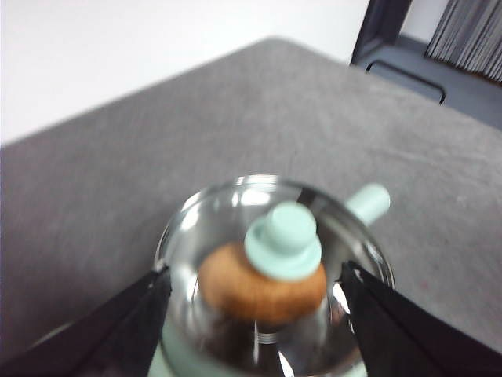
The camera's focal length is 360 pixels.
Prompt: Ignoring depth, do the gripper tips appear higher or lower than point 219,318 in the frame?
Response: In the frame, the gripper tips appear higher than point 219,318.

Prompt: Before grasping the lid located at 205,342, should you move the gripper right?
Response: no

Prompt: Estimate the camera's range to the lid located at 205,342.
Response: The lid located at 205,342 is at a depth of 20.9 cm.

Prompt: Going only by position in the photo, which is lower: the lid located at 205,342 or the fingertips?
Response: In the photo, the lid located at 205,342 appears lower than the fingertips.

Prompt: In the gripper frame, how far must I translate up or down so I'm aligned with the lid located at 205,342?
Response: To bring the jaws onto the lid located at 205,342 vertically in the wrist view, the gripper should travel 8.6 cm down.

